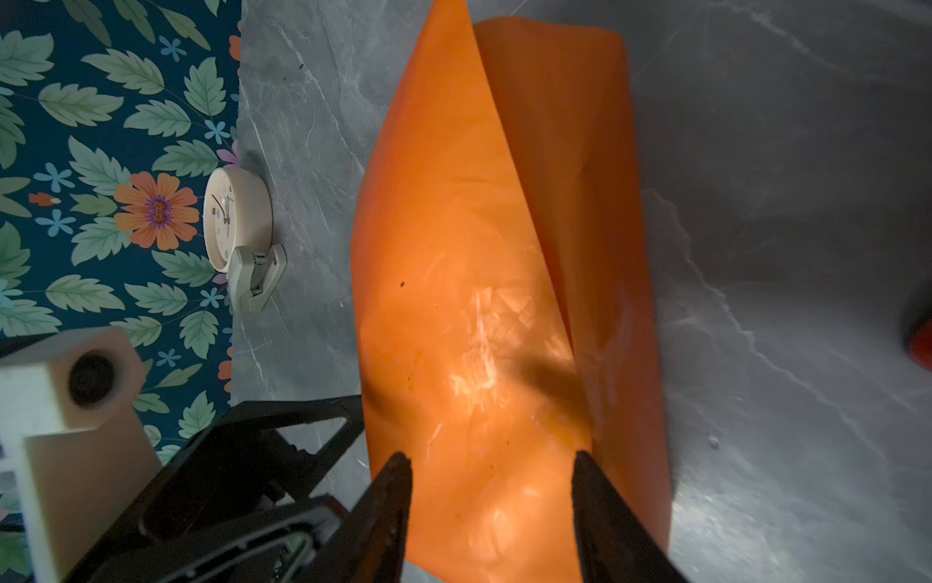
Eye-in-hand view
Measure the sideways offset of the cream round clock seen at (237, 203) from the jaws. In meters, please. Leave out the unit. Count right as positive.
-0.298
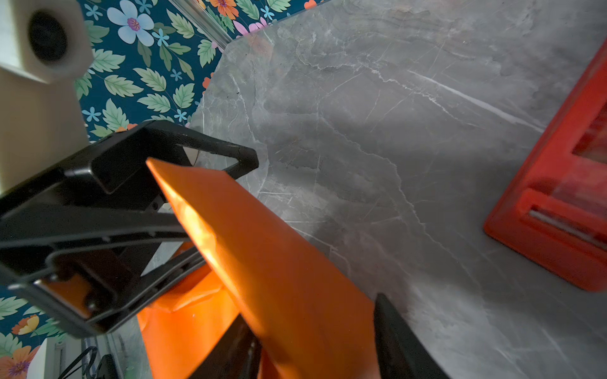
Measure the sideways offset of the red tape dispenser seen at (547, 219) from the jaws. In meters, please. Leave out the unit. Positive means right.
0.114
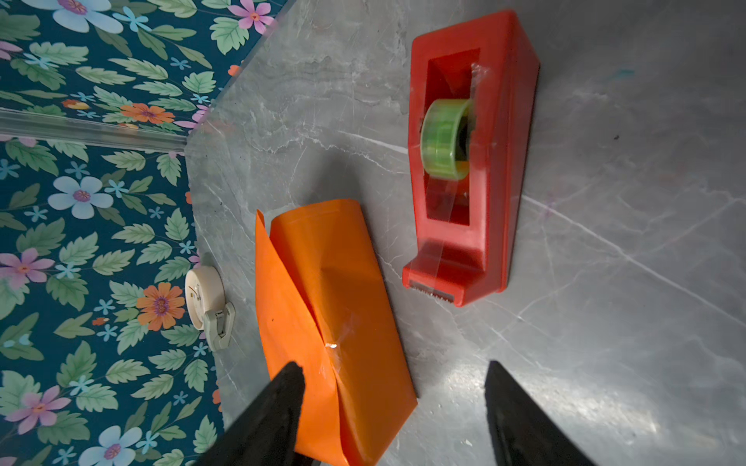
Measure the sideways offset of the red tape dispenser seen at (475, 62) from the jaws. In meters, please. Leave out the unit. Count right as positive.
0.045
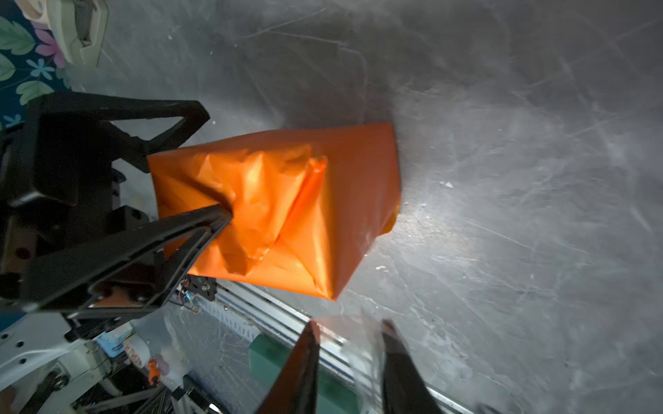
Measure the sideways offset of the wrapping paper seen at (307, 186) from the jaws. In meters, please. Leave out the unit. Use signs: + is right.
-0.016
